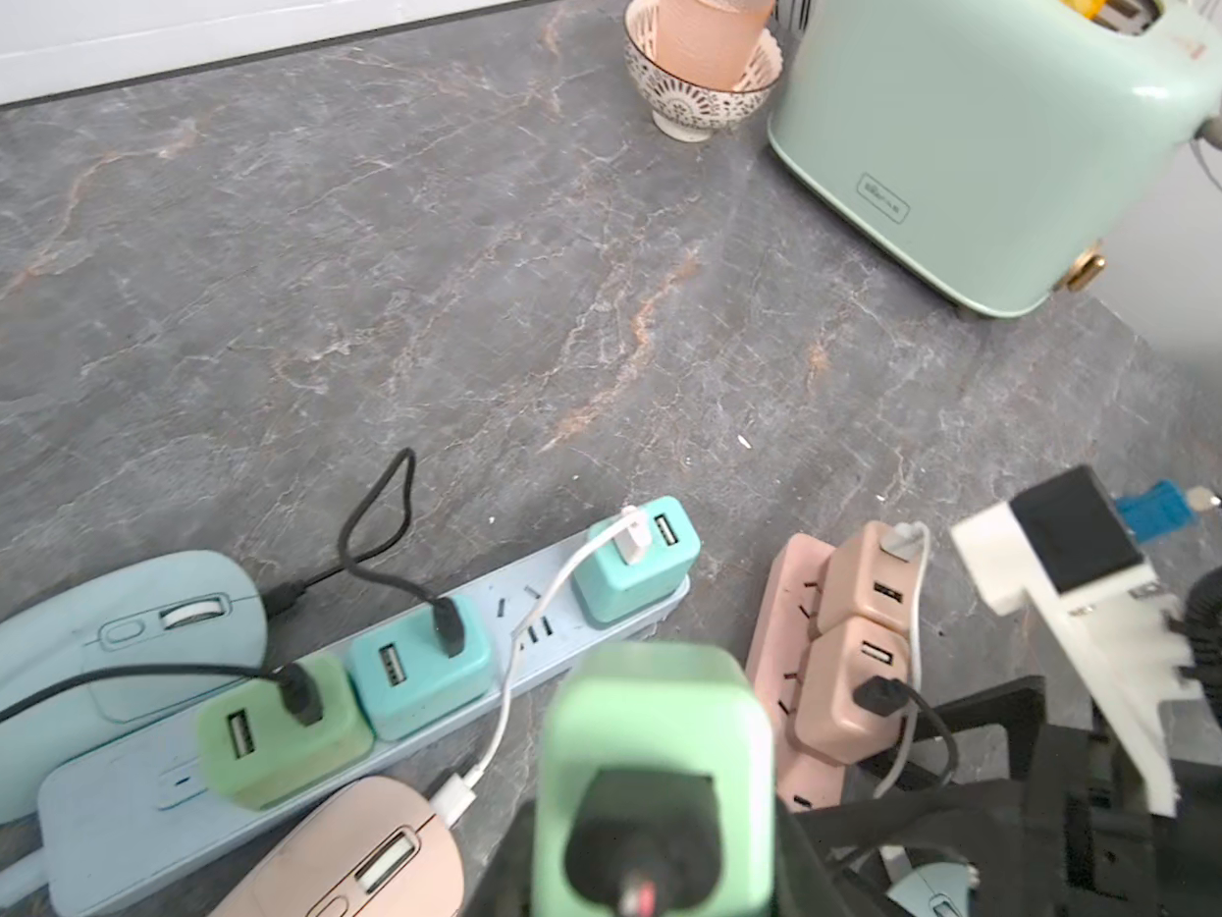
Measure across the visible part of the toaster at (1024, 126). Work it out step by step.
Physical size: about 22.2 cm
Edges: (811, 8), (1145, 193)
Apparent size = sqrt((1145 - 811)^2 + (193 - 8)^2) = 382 px
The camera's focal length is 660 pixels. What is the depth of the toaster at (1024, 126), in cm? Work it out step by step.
Distance from the camera = focal length * physical size / apparent size = 660 * 22.2 / 382 = 38.4 cm
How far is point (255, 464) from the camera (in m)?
0.302
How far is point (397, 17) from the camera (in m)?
0.509
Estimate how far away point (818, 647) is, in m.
0.266
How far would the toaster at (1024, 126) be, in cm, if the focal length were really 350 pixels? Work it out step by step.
Distance from the camera = focal length * physical size / apparent size = 350 * 22.2 / 382 = 20.3 cm
